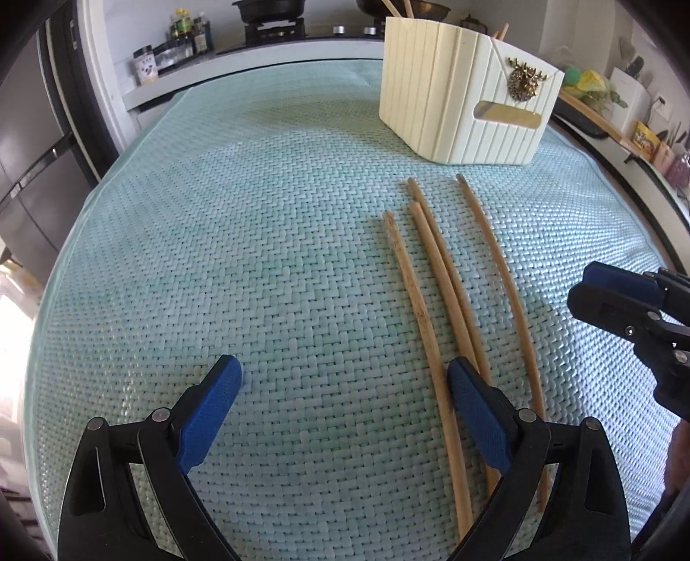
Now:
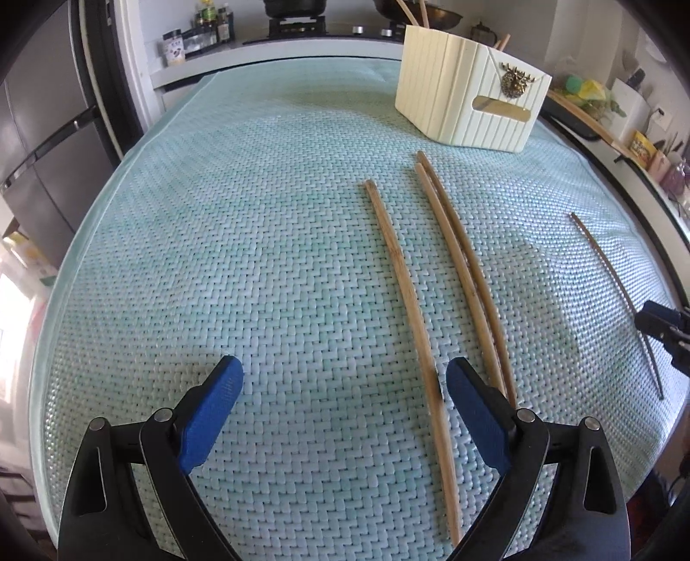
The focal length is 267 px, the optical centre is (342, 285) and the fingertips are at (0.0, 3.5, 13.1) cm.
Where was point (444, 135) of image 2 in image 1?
[440, 153]
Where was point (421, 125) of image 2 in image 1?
[411, 141]
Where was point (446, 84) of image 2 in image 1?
[440, 88]
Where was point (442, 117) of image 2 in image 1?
[436, 131]
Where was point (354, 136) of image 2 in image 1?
[327, 163]
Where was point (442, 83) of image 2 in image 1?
[434, 87]
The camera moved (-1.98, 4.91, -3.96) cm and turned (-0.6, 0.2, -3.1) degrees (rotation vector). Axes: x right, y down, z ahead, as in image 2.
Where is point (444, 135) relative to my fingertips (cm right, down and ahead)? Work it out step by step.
Match in image 1: (440, 153)
Lens distortion: too large to triangulate
Depth by eye ≈ 23.6 cm
Right of the camera ≈ 10.9 cm
Down from the camera ≈ -15.9 cm
From the fingertips = (right, down, depth) − fingertips = (10.9, -15.9, 23.6) − (0.0, 3.5, 13.1) = (10.9, -19.4, 10.5) cm
Between the fingers? no
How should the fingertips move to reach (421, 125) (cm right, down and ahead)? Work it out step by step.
Match in image 1: (411, 141)
Lens distortion: too large to triangulate
Depth by eye ≈ 25.0 cm
Right of the camera ≈ 8.9 cm
Down from the camera ≈ -17.9 cm
From the fingertips = (right, down, depth) − fingertips = (8.9, -17.9, 25.0) − (0.0, 3.5, 13.1) = (8.9, -21.4, 11.9) cm
Between the fingers? no
